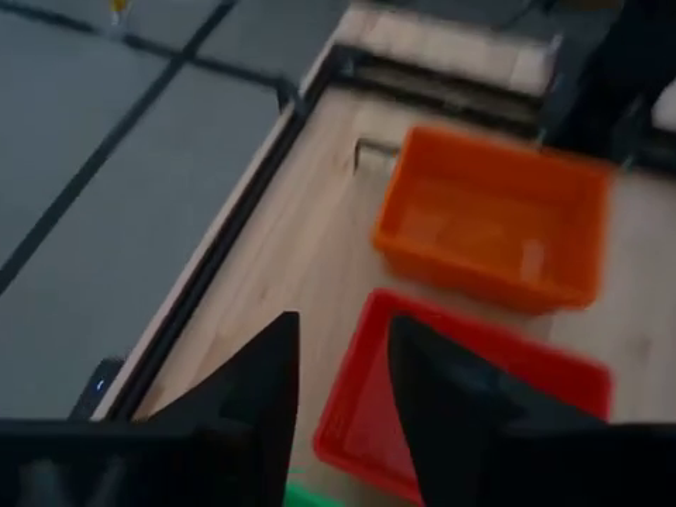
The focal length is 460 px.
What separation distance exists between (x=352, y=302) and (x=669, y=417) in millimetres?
341

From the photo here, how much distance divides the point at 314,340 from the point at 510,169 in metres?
0.269

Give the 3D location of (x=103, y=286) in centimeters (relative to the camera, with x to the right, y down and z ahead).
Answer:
(-76.1, 10.7, 142.3)

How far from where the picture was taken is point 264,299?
0.530 meters

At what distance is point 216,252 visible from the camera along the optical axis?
54.8 cm

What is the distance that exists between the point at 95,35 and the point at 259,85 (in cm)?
85.2

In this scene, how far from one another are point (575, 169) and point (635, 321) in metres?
0.267

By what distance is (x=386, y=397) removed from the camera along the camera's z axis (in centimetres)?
33.2

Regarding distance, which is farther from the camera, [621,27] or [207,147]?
[207,147]

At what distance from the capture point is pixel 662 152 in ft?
1.992

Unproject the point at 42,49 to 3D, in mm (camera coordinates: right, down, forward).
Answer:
(-1327, -915, 1954)

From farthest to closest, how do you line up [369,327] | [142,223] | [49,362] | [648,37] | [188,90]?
[188,90] > [142,223] > [49,362] > [648,37] > [369,327]

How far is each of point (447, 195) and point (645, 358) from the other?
0.998ft

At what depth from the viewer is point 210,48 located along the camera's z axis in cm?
199.2

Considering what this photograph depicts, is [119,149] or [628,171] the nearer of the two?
[628,171]

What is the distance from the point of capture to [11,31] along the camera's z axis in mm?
2012

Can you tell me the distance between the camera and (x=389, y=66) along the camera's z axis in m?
0.703

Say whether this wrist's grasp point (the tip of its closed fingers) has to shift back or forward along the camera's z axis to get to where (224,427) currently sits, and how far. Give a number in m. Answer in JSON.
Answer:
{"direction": "back", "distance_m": 0.055}

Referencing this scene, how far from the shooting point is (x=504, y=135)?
0.643 meters

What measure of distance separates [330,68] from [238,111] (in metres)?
1.184

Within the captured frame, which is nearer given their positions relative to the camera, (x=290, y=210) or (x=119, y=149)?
(x=290, y=210)

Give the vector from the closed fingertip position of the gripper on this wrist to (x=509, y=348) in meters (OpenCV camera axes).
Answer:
(0.110, 0.043, 0.200)

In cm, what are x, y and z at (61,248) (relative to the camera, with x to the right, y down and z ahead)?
(-94.3, -1.7, 148.5)

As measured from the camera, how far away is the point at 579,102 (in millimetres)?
574

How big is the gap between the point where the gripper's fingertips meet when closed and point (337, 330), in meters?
0.409

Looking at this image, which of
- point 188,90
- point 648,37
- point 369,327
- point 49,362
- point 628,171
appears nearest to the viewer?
point 369,327

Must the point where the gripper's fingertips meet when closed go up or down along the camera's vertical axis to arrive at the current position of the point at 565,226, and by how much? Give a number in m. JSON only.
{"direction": "up", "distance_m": 0.042}
